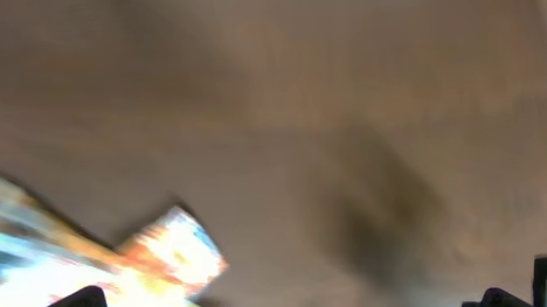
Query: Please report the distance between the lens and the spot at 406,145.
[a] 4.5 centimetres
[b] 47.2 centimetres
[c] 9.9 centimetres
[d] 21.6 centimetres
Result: [b] 47.2 centimetres
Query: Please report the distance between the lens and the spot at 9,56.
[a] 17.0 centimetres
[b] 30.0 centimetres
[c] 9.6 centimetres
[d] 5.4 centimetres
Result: [b] 30.0 centimetres
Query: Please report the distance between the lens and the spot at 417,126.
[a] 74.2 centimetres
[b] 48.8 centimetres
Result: [b] 48.8 centimetres
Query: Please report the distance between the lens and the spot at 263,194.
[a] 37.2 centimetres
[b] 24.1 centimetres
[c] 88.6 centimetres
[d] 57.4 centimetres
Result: [a] 37.2 centimetres
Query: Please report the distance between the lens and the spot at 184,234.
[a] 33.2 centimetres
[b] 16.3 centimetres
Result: [a] 33.2 centimetres
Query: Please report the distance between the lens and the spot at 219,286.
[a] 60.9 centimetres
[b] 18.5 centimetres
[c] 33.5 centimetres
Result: [c] 33.5 centimetres
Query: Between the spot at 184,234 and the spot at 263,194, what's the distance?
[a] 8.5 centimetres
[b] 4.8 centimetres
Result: [a] 8.5 centimetres
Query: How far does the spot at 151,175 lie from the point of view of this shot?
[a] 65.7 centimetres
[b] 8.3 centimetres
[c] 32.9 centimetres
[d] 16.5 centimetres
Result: [c] 32.9 centimetres
